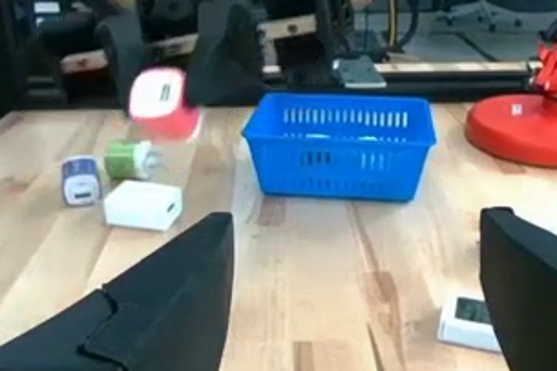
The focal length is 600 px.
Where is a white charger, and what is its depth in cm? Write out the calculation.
Location: (143, 203)
Edge pixels: (104, 201), (181, 209)
Size in pixels = √((181 - 104)² + (209 - 201)²) = 77 px
True size ≈ 5.7 cm
Depth = focal length · true size / size in pixels = 600 · 5.7 / 77 = 44.4 cm
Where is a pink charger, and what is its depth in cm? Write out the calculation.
Location: (163, 116)
Edge pixels: (164, 68), (164, 137)
Size in pixels = 137 - 68 = 69 px
True size ≈ 3.8 cm
Depth = focal length · true size / size in pixels = 600 · 3.8 / 69 = 33.0 cm
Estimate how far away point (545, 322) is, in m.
0.082
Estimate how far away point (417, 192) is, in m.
0.503
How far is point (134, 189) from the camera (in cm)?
45.7
